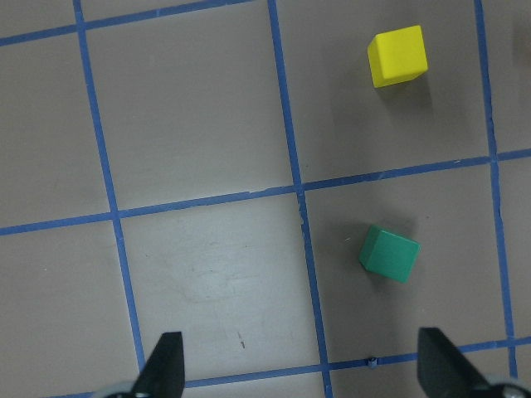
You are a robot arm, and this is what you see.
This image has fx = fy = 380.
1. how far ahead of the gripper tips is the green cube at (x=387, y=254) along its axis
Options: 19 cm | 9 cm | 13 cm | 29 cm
29 cm
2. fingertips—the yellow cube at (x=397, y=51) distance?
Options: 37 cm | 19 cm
37 cm
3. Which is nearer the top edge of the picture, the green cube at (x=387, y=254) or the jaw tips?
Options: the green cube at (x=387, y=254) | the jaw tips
the green cube at (x=387, y=254)
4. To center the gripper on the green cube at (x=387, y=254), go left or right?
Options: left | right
right
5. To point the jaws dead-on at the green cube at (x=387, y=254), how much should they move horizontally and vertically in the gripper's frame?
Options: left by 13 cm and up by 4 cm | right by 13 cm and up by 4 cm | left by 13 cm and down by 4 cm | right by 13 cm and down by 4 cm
right by 13 cm and down by 4 cm
